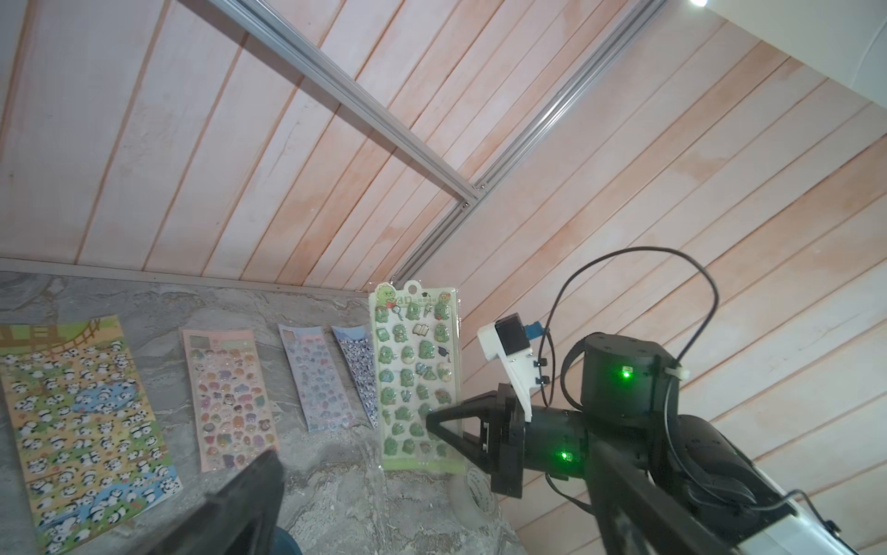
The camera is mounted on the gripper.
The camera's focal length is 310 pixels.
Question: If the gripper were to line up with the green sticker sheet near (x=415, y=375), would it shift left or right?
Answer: left

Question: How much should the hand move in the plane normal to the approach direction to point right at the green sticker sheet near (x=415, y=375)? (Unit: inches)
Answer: 0.9 left / 5.5 down

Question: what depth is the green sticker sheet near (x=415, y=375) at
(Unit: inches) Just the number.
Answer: 12.9

